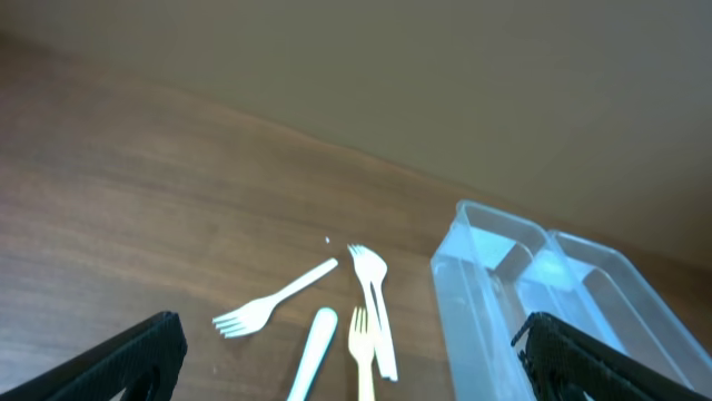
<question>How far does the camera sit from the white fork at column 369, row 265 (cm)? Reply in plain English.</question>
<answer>Approximately 42.8 cm.</answer>
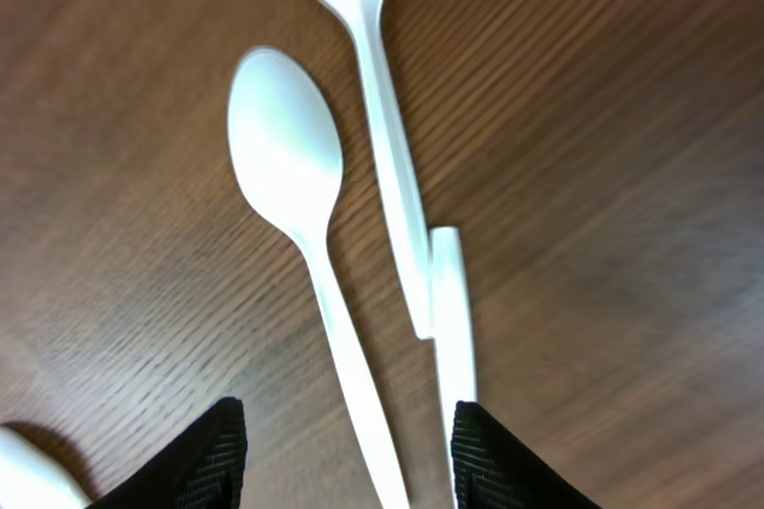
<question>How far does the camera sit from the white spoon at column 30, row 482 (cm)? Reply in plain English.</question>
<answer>Approximately 19.3 cm.</answer>
